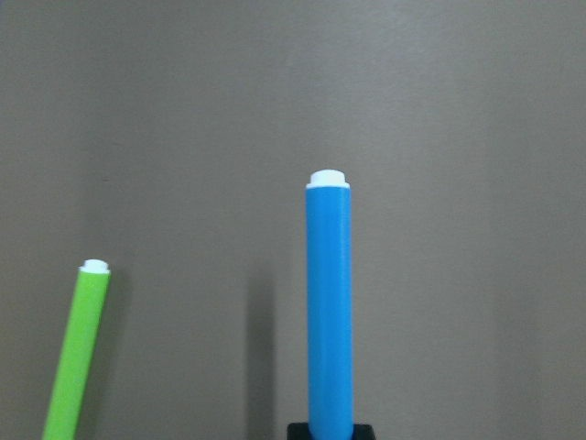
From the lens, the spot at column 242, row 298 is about 244 mm away.
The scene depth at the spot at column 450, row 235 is 251 mm.
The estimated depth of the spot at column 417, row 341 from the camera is 246 mm.
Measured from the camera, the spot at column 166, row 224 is 246 mm away.
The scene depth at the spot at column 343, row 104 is 255 mm.
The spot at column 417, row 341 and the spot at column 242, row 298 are 105 mm apart.
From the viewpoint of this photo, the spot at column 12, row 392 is 238 mm away.
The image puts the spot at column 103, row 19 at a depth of 252 mm.
